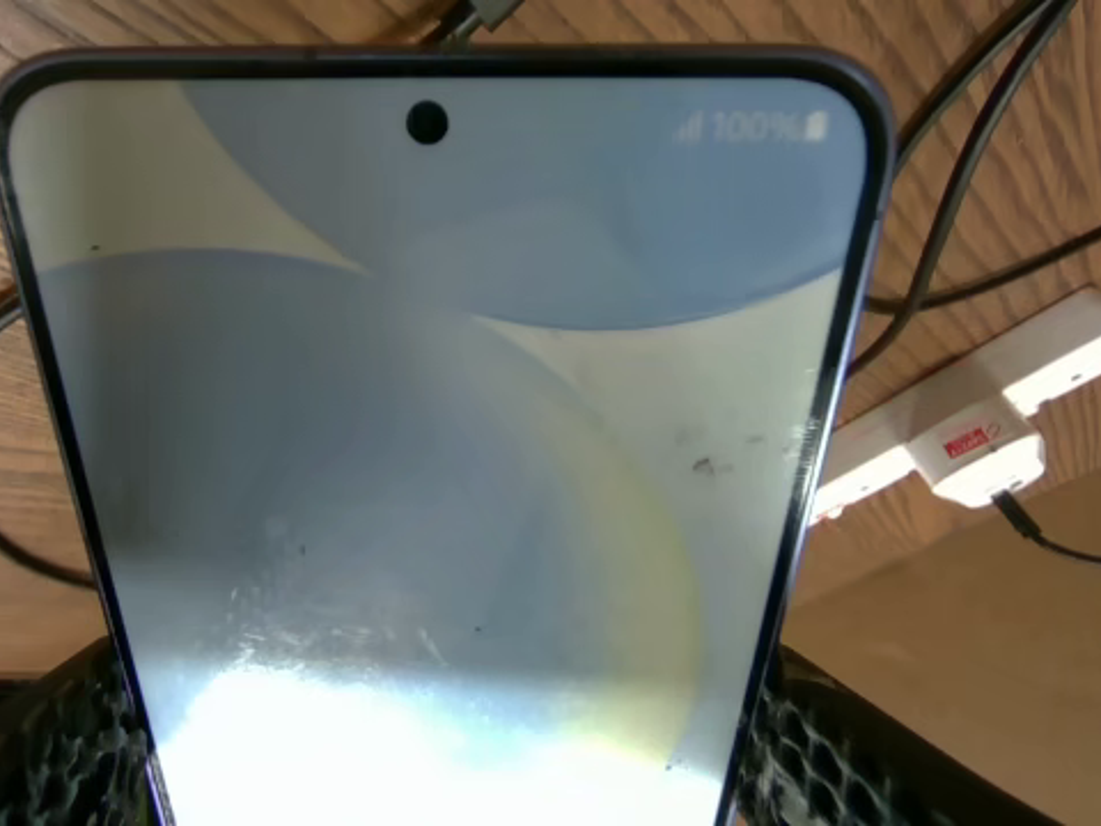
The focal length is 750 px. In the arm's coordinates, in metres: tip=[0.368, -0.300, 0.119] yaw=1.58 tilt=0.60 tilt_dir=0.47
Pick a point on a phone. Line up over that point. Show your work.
Phone: pixel (439, 290)
Going straight down, the gripper lands at: (446, 678)
Gap right in the image ≈ 0.005 m
Gap up in the image ≈ 0.049 m
Image right, in the arm's axes = (cos(yaw), sin(yaw)) = (cos(1.58), sin(1.58)) = (-0.009, 1.000)
Image up, in the arm's axes = (-sin(yaw), cos(yaw)) = (-1.000, -0.009)
Move = gap right × image right + gap up × image up = 0.005 × (-0.009, 1.000) + 0.049 × (-1.000, -0.009) = (-0.049, 0.005) m
Goal = tip + move = (0.368, -0.300) + (-0.049, 0.005) = (0.319, -0.295) m
Length of the move = √((-0.049)² + 0.005²) = 0.049 m
Lined up before moving (within 0.02 m)? 0.049 ≥ 0.02, so no
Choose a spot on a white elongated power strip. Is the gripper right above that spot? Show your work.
White elongated power strip: pixel (1076, 340)
Going straight down, the gripper lands at: (446, 678)
Gap right in the image ≈ 0.328 m
Gap up in the image ≈ -0.161 m, after correcting for the viewing angle (in raw pixels, the point is above the landing spot)
Image right, in the arm's axes = (cos(yaw), sin(yaw)) = (cos(1.58), sin(1.58)) = (-0.009, 1.000)
Image up, in the arm's axes = (-sin(yaw), cos(yaw)) = (-1.000, -0.009)
Move = gap right × image right + gap up × image up = 0.328 × (-0.009, 1.000) + (-0.161) × (-1.000, -0.009) = (0.158, 0.329) m
Goal = tip + move = (0.368, -0.300) + (0.158, 0.329) = (0.526, 0.029) m
Length of the move = √(0.158² + 0.329²) = 0.365 m
Lined up (within 0.02 m)? 0.365 ≥ 0.02, so no
